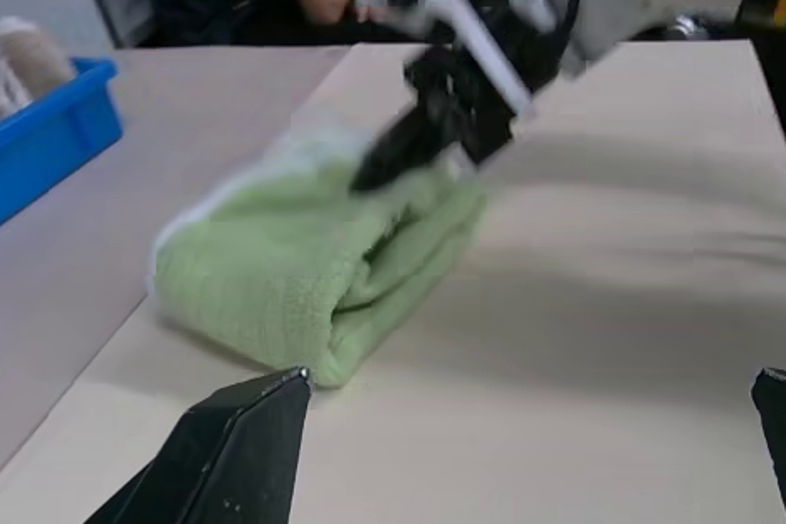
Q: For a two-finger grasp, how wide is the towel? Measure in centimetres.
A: Close to 12.7 cm.
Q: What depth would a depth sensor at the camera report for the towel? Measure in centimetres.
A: 30.5 cm.
